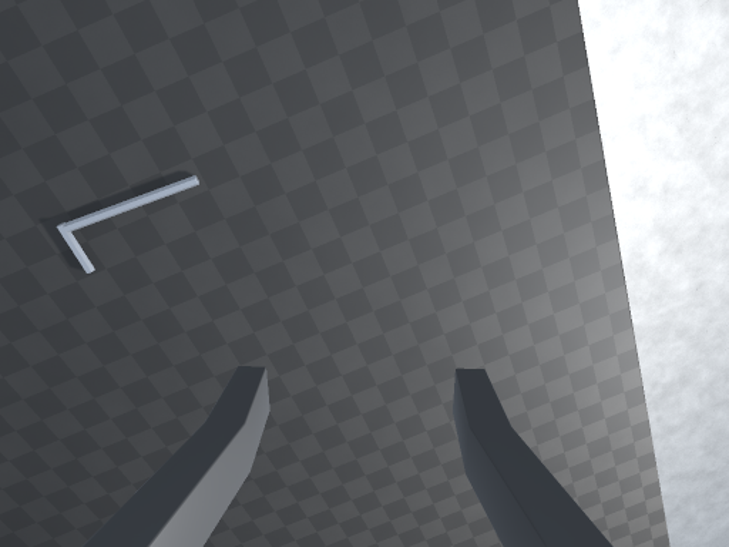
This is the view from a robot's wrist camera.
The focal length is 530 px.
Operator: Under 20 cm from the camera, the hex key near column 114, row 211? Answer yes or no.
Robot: No
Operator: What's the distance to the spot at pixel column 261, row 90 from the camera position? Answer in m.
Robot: Approximately 0.287 m
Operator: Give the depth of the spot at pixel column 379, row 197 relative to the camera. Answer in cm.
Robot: Approximately 32.2 cm
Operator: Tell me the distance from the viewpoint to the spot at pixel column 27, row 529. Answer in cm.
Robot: Approximately 39.4 cm
